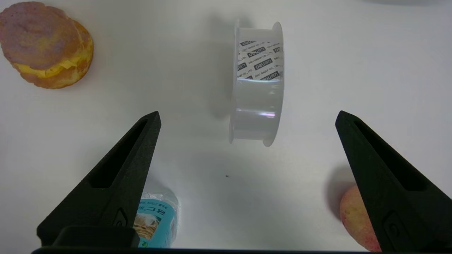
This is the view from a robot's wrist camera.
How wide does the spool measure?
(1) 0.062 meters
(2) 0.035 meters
2

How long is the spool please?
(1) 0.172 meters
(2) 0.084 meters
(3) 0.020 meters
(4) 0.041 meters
2

